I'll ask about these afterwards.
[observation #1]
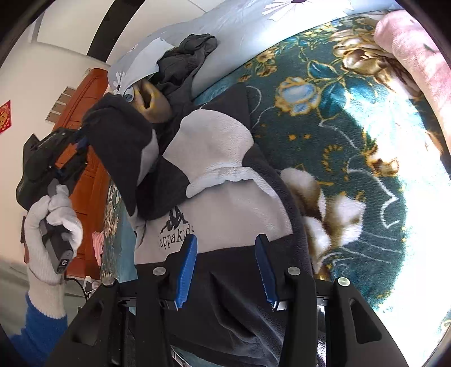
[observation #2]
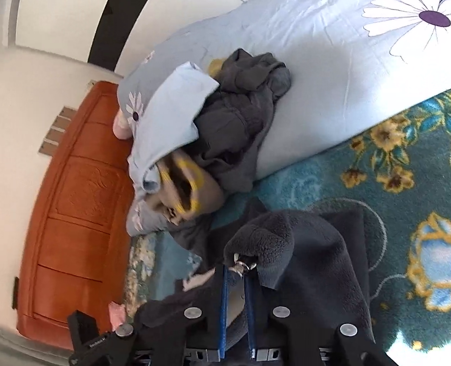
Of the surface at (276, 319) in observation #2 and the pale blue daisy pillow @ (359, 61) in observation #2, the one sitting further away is the pale blue daisy pillow @ (359, 61) in observation #2.
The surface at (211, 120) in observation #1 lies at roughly 0.230 m from the camera.
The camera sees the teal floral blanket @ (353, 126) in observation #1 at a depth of 0.137 m.
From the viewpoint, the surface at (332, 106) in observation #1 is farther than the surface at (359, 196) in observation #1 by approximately 0.033 m.
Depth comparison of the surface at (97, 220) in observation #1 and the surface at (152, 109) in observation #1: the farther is the surface at (97, 220) in observation #1.
